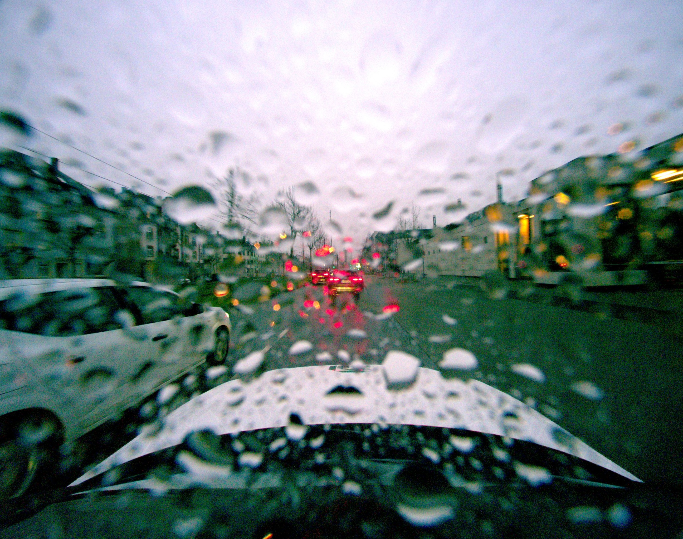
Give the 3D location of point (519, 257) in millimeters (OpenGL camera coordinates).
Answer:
(12861, 783, -18991)

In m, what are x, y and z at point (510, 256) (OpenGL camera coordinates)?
(12.38, 0.86, -19.34)

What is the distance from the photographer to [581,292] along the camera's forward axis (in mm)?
10058

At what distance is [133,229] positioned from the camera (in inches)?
1830

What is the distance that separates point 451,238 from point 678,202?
20.6 meters

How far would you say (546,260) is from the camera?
42.3 feet

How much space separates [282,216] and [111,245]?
112 feet

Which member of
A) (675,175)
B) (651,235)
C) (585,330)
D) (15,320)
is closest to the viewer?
(15,320)

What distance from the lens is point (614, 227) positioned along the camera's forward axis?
34.6ft

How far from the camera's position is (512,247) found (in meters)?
19.3

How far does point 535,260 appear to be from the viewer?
13513 millimetres

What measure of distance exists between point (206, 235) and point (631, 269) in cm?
1753

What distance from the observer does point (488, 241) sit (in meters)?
22.6

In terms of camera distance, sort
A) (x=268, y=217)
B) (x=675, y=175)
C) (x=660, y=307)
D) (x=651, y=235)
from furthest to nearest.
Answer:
1. (x=268, y=217)
2. (x=675, y=175)
3. (x=651, y=235)
4. (x=660, y=307)

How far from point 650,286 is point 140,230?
6191 cm

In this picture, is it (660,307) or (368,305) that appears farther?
(368,305)

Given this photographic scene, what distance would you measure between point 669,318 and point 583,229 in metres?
6.59

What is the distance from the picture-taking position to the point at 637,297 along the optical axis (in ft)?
26.7

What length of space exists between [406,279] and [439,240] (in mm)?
11600

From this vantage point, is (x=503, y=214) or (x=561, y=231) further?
(x=503, y=214)

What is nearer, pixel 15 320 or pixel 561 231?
pixel 15 320

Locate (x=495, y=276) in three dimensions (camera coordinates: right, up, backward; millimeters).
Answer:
(12677, -692, -21684)

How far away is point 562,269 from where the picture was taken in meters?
11.8
